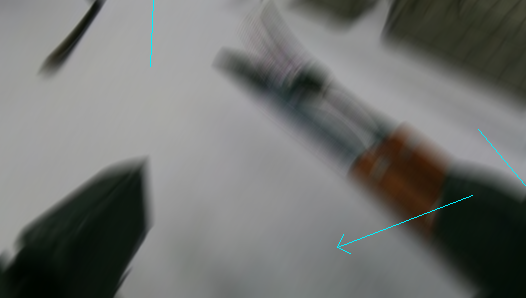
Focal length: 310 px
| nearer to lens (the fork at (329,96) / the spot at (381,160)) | The spot at (381,160). |
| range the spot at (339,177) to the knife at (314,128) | 2.8 centimeters. |
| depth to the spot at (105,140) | 15.4 centimeters. |
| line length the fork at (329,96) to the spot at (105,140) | 11.6 centimeters. |
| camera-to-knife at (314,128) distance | 15.3 centimeters. |
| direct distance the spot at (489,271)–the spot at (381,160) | 6.8 centimeters. |
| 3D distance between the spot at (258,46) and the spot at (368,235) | 12.9 centimeters. |
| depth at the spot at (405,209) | 12.4 centimeters. |
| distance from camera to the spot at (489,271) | 7.2 centimeters. |
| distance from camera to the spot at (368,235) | 12.4 centimeters. |
